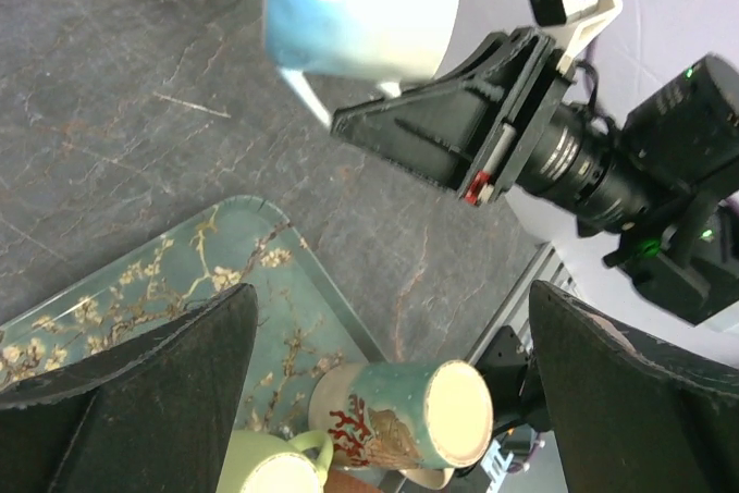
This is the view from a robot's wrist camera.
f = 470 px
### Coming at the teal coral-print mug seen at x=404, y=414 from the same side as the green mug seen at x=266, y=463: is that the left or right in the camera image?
left

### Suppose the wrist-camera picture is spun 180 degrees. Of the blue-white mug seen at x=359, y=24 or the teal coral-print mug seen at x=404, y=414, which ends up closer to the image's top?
the teal coral-print mug

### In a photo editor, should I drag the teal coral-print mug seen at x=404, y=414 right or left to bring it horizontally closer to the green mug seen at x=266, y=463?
left

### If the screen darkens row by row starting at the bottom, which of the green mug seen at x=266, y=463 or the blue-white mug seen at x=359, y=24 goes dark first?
the green mug

